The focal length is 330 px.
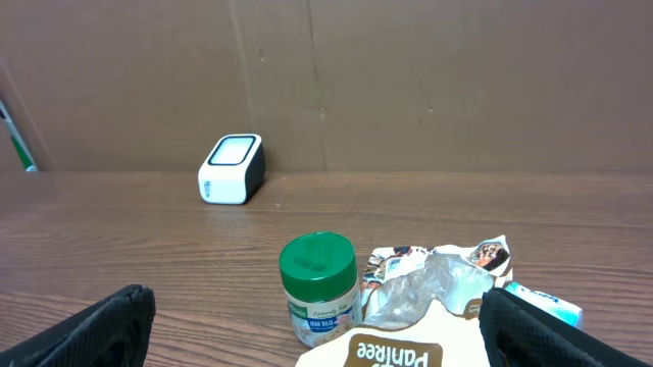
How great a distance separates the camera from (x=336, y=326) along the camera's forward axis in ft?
0.911

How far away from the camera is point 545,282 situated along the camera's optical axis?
335mm

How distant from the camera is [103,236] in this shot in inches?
20.52

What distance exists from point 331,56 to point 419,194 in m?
0.275

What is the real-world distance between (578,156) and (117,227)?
759 mm

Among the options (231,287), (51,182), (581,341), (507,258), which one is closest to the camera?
(581,341)

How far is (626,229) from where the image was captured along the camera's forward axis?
0.398m

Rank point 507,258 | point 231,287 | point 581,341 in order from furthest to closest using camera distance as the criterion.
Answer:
point 231,287
point 507,258
point 581,341

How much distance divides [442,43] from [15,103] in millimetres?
1002

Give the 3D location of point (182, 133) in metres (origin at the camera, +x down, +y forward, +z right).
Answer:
(-0.107, 0.719, -0.308)

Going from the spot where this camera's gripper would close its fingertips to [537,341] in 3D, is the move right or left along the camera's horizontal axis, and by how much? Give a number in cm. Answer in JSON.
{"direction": "right", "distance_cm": 4.6}

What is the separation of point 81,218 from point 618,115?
894 millimetres

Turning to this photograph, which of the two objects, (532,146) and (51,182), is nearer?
(532,146)

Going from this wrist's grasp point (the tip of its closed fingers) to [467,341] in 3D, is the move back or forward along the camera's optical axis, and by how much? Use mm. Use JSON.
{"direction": "forward", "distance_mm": 127}

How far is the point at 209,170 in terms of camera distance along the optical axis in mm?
559

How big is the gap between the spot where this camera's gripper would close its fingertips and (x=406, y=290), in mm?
237

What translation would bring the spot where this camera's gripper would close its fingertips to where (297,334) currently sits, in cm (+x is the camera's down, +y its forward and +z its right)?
(10.5, 20.6, -2.4)

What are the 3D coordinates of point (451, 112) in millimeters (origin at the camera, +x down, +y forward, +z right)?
(-116, 553, 214)

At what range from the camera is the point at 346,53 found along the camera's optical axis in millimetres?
556

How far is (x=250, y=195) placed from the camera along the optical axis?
0.593m

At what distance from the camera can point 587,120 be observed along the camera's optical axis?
0.505 m

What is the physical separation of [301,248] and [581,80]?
490 millimetres

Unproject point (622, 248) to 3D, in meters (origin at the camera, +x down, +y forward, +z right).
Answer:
(0.075, 0.369, 0.337)

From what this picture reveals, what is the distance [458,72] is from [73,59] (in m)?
0.785

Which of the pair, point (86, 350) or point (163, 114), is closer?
point (86, 350)

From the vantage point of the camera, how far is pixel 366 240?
438 mm

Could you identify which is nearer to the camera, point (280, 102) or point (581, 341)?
point (581, 341)
